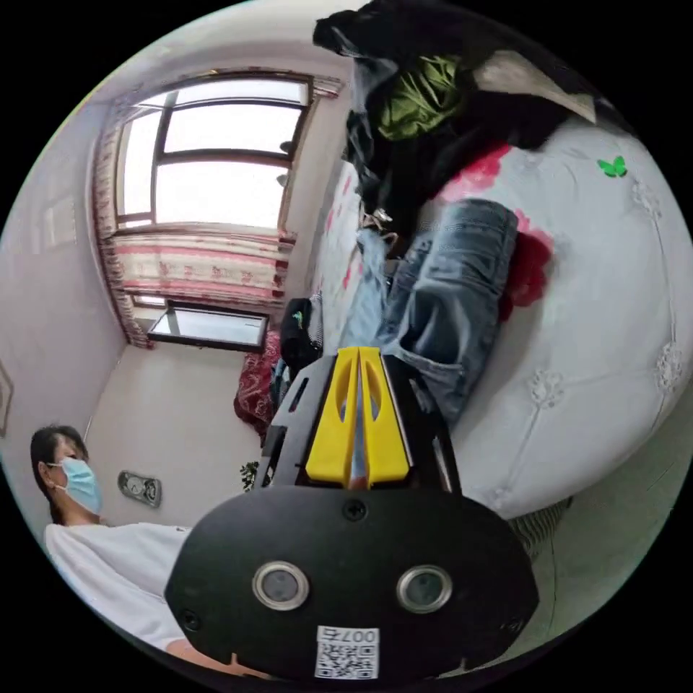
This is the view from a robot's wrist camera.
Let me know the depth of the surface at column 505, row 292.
The depth is 18.5 centimetres.
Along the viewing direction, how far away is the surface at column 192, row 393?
224.5 centimetres or so.
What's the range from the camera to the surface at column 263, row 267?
Depth: 208.6 centimetres.
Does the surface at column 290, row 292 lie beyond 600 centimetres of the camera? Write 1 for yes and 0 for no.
0
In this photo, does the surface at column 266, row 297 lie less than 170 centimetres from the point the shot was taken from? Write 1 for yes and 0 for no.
0
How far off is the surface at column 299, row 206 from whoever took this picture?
Its depth is about 169.9 centimetres.
